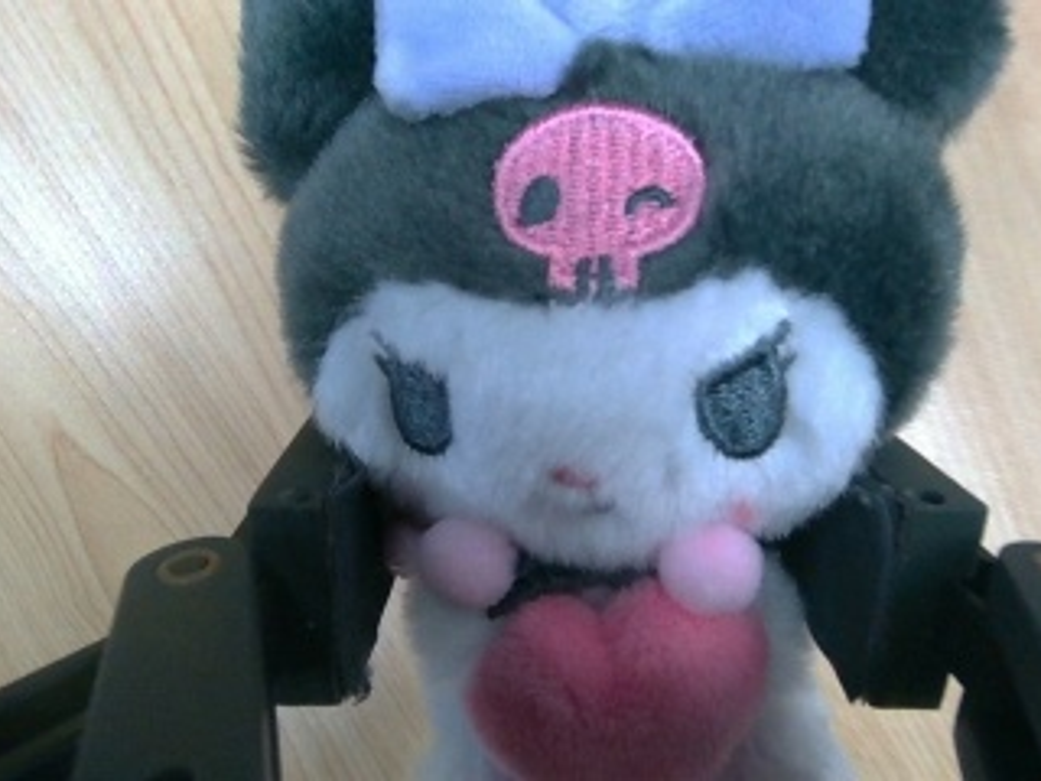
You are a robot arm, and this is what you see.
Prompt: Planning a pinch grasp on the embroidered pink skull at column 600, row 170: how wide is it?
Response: 0.6 in

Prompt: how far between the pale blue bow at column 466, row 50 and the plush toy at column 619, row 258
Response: 0.9 in

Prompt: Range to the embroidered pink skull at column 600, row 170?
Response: 2.4 in

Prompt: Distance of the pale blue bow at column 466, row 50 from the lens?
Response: 2.4 in

